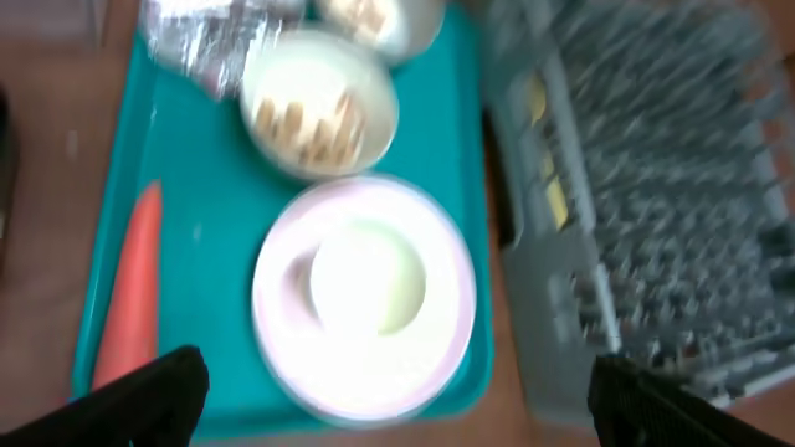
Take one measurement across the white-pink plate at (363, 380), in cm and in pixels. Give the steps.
Real size ≈ 18.6 cm
Edges: (252, 300), (475, 300)
Size in the image = 475 - 252 = 223 px
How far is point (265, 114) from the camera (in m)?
0.313
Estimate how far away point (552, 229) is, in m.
0.357
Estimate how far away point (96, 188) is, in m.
0.267
